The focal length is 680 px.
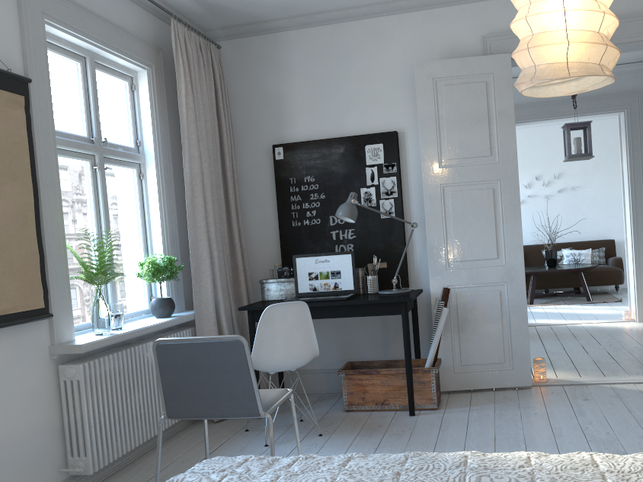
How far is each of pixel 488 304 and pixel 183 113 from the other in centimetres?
244

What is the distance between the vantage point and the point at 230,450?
3.83m

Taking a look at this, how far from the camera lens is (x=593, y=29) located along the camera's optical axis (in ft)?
6.91

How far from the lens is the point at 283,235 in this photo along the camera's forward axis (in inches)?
202

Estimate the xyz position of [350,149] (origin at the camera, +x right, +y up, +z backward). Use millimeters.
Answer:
(211, 670, -5002)

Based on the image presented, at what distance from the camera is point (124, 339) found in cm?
357

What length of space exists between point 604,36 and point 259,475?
166cm

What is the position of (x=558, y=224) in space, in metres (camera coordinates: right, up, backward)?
(4.01, 0.28, -11.34)

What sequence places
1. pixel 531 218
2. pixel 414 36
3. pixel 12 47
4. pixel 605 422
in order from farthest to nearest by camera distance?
pixel 531 218, pixel 414 36, pixel 605 422, pixel 12 47

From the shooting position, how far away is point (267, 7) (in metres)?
4.85

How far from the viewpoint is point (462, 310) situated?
473cm

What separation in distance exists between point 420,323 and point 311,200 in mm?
1220

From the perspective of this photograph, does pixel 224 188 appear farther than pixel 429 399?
Yes

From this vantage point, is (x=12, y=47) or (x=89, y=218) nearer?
(x=12, y=47)

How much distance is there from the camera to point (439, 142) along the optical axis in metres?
4.75

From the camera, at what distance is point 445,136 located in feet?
15.6

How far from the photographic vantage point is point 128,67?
4.37 metres

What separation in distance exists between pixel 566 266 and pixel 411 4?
6509mm

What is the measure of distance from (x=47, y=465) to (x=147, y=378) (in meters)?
0.79

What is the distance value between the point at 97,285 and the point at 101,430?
0.75 meters

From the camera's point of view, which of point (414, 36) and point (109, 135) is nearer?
point (109, 135)

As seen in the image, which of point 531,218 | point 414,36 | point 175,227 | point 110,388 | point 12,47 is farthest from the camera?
point 531,218

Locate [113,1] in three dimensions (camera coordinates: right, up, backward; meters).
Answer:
(-1.24, 1.42, -4.14)
